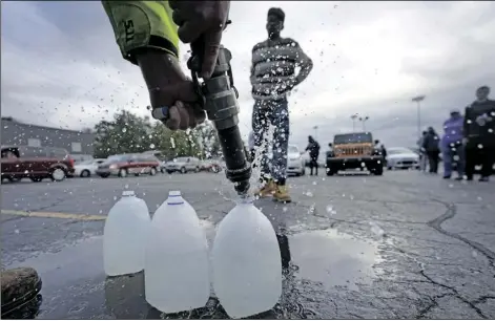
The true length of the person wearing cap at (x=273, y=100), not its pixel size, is 172 cm.
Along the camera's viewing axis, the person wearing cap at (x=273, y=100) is 421 cm out.
